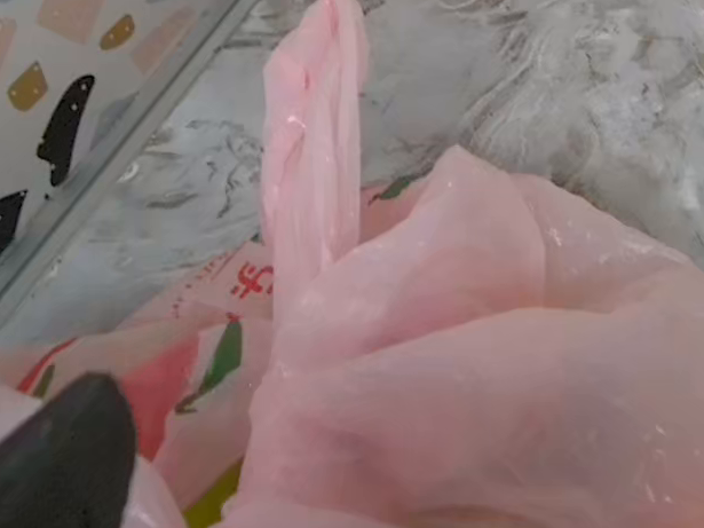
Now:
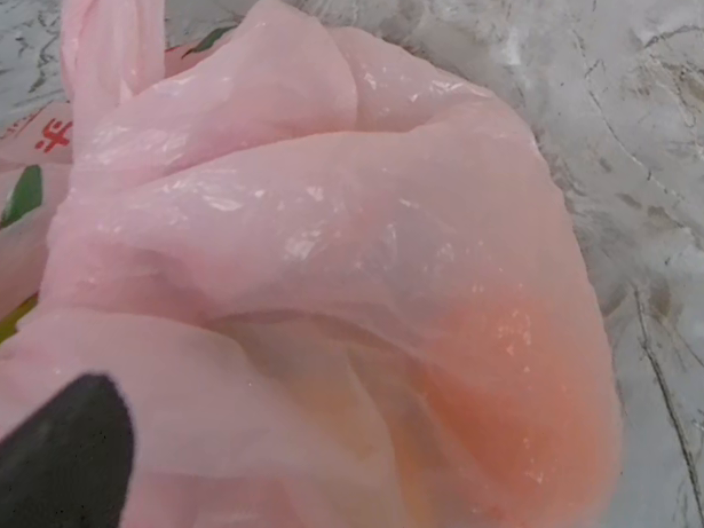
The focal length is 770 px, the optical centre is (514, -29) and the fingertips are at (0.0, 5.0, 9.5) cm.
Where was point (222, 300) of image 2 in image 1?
[420, 492]
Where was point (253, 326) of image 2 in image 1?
[449, 524]
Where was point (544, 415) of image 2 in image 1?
out of view
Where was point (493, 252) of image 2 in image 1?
[703, 457]
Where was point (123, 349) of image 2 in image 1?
out of view
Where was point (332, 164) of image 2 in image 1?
[533, 348]
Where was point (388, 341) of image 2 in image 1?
out of view
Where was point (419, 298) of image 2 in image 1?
[624, 508]
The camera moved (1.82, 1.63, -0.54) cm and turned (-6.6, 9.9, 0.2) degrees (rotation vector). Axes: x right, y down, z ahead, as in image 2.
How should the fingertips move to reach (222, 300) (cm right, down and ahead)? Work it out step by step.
Same point in image 1: (420, 492)
Lens distortion: small, but non-square pixels can throw off triangulation
Estimated depth ≈ 18.6 cm
Right of the camera ≈ -7.1 cm
Down from the camera ≈ 7.4 cm
From the fingertips = (right, down, depth) - fingertips = (-7.1, 7.4, 18.6) - (0.0, 5.0, 9.5) = (-7.1, 2.4, 9.1) cm
Between the fingers? no
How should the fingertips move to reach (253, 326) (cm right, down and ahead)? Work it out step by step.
Same point in image 1: (449, 524)
Lens distortion: small, but non-square pixels can throw off triangulation
Estimated depth ≈ 18.9 cm
Right of the camera ≈ -6.4 cm
Down from the camera ≈ 8.1 cm
From the fingertips = (right, down, depth) - fingertips = (-6.4, 8.1, 18.9) - (0.0, 5.0, 9.5) = (-6.4, 3.1, 9.4) cm
Between the fingers? no
